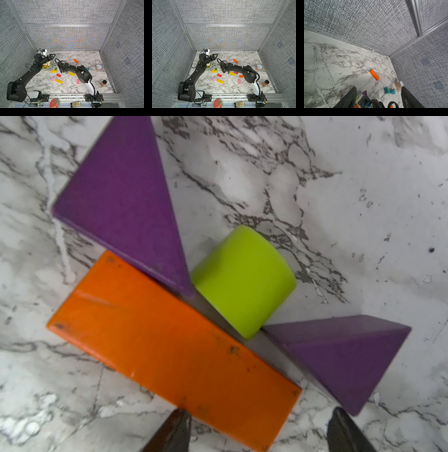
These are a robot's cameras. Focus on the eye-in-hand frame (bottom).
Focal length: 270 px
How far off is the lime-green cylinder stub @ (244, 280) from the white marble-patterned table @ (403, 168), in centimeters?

About 10.8 cm apart.

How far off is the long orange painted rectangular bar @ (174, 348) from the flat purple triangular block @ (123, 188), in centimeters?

About 4.9 cm apart.

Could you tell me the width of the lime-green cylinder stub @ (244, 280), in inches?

I'd put it at 1.2 in.

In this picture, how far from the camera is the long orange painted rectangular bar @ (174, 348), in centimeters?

Roughly 9.0 cm.

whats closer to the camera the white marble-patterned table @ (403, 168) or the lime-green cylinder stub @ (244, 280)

The lime-green cylinder stub.

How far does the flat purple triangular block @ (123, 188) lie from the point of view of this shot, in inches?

It's about 2.8 in away.

